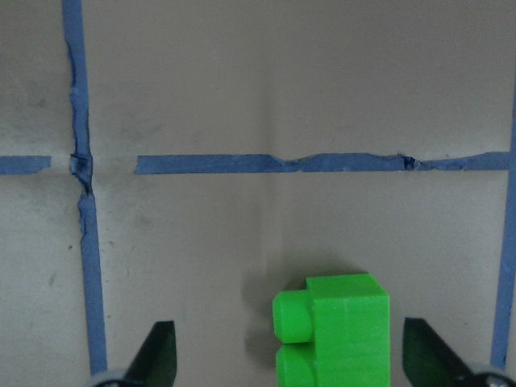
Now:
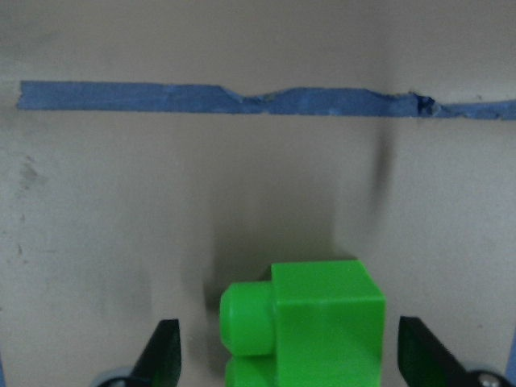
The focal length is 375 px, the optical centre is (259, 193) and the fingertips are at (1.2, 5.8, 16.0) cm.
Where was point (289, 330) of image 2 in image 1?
[323, 323]
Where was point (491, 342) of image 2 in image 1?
[475, 337]
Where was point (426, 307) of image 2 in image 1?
[422, 308]
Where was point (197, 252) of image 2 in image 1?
[252, 271]
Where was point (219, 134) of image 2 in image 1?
[268, 186]
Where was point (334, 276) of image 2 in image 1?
[352, 284]
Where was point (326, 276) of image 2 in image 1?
[347, 284]
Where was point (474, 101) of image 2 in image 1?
[443, 158]
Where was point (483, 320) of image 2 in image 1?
[467, 319]
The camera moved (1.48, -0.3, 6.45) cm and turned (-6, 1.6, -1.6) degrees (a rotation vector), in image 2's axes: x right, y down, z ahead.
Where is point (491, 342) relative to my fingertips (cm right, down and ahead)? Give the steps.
Match in image 1: (475, 337)
Lens distortion: small
Corrected for the turn = (475, 337) rotated by (6, -1.6, 1.6) degrees = (451, 297)
Parallax in y = 297 - 342 = -45 px
Pixels from centre = 297 - 193 = 104 px
Depth = (focal length * move down - pixels from centre * move ahead) / parallax = (375 * (-0.3) - 104 * 6.45) / (-45) = (-112.5 - 670.8) / (-45) = -783.3 / (-45) = 17.4 cm
Right of the camera = (x - centre x) * depth / focal length = (491 - 259) * 17.4 / 375 = 10.8 cm
Down from the camera = (y - centre y) * depth / focal length = (342 - 193) * 17.4 / 375 = 6.9 cm
Offset = (right, down, depth) - fingertips = (10.8, 6.9, 17.4) - (1.2, 5.8, 16.0) = (9.6, 1.1, 1.4) cm
Between the fingers? no
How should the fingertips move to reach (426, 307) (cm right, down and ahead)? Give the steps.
Match in image 1: (422, 308)
Lens distortion: small
Corrected for the turn = (422, 308) rotated by (6, -1.6, 1.6) degrees = (403, 269)
Parallax in y = 269 - 307 = -38 px
Pixels from centre = 269 - 193 = 76 px
Depth = (focal length * move down - pixels from centre * move ahead) / parallax = (375 * (-0.3) - 76 * 6.45) / (-38) = (-112.5 - 490.2) / (-38) = -602.7 / (-38) = 15.9 cm
Right of the camera = (x - centre x) * depth / focal length = (426 - 259) * 15.9 / 375 = 7.1 cm
Down from the camera = (y - centre y) * depth / focal length = (307 - 193) * 15.9 / 375 = 4.8 cm
Offset = (right, down, depth) - fingertips = (7.1, 4.8, 15.9) - (1.2, 5.8, 16.0) = (5.9, -1.0, -0.1) cm
Between the fingers? no
